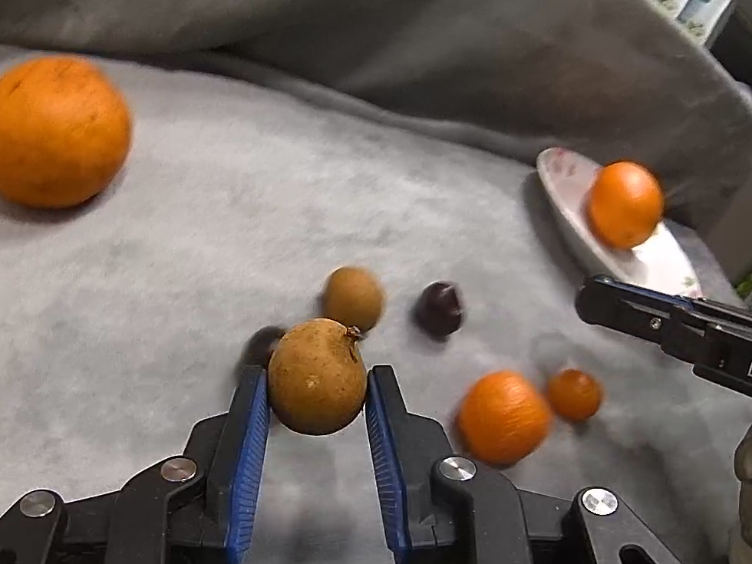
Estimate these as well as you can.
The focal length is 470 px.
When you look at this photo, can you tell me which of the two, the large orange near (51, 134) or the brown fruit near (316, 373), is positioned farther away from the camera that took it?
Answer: The large orange.
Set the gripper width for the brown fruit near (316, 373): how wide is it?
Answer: 0.023 m.
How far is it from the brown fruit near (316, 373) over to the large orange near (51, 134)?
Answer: 0.133 m.
